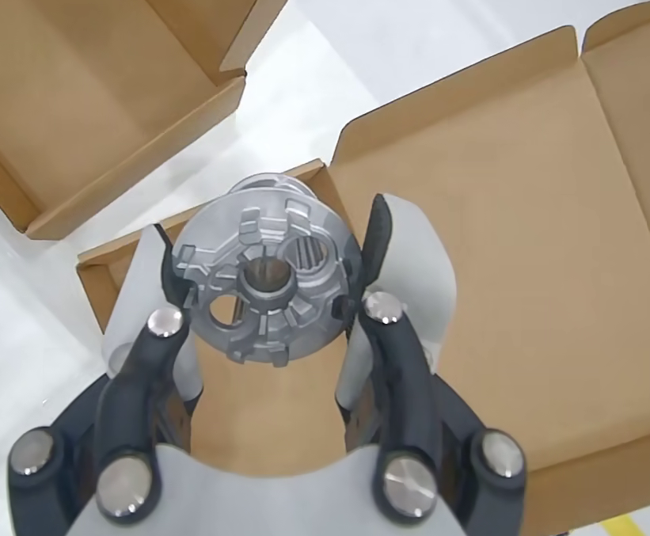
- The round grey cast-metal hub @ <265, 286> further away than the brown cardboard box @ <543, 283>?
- no
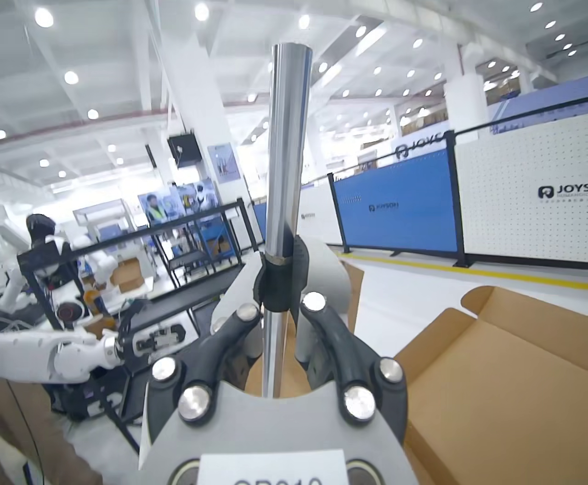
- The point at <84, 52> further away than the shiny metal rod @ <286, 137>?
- yes
